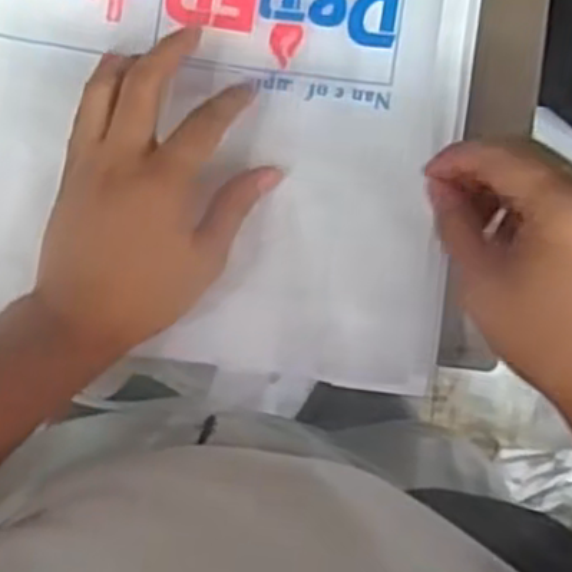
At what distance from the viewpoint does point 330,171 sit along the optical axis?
50.4cm

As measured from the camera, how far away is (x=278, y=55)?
508 millimetres

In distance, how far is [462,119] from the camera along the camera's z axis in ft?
1.626

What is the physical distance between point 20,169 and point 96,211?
7.1 centimetres

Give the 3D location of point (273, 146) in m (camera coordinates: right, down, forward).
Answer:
(-0.007, -0.073, 0.506)

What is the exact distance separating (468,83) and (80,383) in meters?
0.245

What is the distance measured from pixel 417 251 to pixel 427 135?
2.33 inches

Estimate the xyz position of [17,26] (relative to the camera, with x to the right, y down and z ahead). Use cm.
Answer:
(-13.9, -13.5, 49.5)

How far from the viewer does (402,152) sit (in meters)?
0.492

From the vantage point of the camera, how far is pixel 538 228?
40.1 cm

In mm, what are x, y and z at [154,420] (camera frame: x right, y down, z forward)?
(-77, 78, 566)

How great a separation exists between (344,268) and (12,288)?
0.172 m

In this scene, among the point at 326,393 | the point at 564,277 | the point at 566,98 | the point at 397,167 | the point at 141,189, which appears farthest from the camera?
the point at 326,393

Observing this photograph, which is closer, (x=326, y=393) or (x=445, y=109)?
(x=445, y=109)

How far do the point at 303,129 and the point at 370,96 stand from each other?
0.039 metres

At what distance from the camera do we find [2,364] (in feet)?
1.387

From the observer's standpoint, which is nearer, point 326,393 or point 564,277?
point 564,277

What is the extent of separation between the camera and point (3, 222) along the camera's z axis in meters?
0.497

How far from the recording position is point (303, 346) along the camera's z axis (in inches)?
19.44

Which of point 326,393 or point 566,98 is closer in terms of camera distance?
point 566,98

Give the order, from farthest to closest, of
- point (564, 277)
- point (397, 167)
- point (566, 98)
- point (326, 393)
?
point (326, 393)
point (566, 98)
point (397, 167)
point (564, 277)

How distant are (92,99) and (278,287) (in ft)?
0.437

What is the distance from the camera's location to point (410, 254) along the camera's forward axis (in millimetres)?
487
